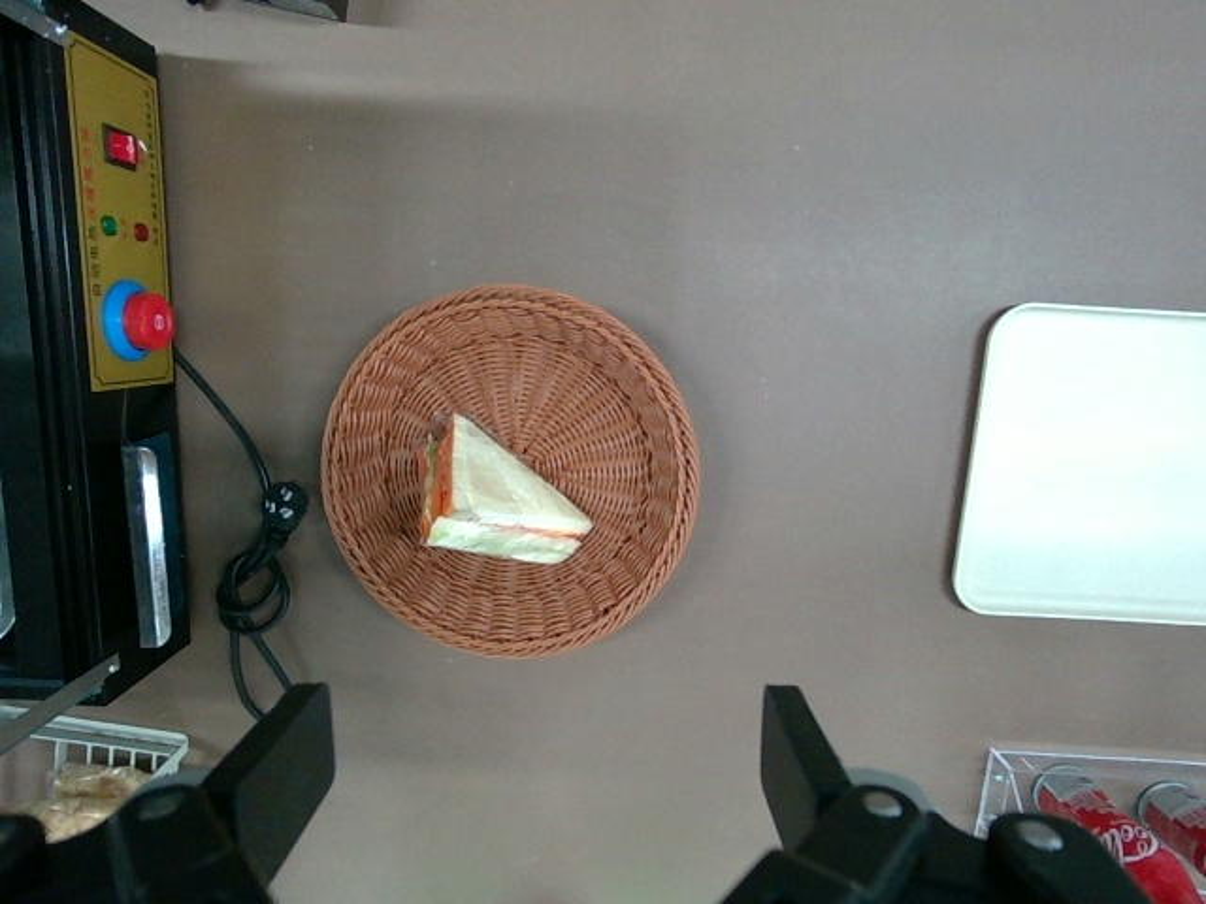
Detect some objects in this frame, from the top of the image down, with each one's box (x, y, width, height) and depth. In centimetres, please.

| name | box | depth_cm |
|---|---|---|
| black electric machine | [0, 0, 188, 702] | 50.7 |
| brown wicker basket | [322, 286, 377, 371] | 58.6 |
| white rectangular tray | [953, 305, 253, 318] | 61.7 |
| wrapped sandwich | [420, 414, 172, 149] | 50.7 |
| white plastic basket | [0, 704, 188, 74] | 65.1 |
| clear plastic bin | [974, 748, 232, 150] | 66.6 |
| packaged bread | [2, 763, 151, 79] | 64.4 |
| red soda can | [1033, 767, 167, 137] | 65.6 |

